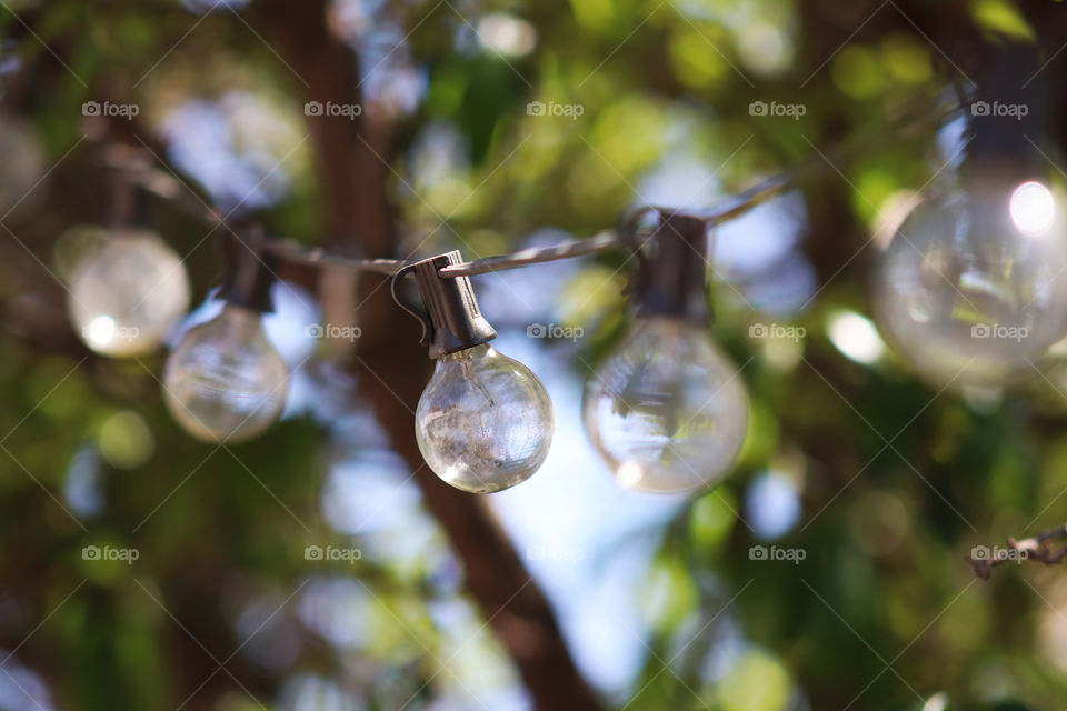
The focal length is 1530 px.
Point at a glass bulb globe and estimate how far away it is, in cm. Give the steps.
Location: (667, 408)
Edge pixels: (658, 317), (674, 492)
Apparent size = √((674 − 658)² + (492 − 317)²) = 176 px
Real size ≈ 4.3 cm
Depth = focal length × real size / apparent size = 1530 × 4.3 / 176 = 37.4 cm
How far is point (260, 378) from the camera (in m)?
0.435
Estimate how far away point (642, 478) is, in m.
0.374
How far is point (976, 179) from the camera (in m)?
0.356
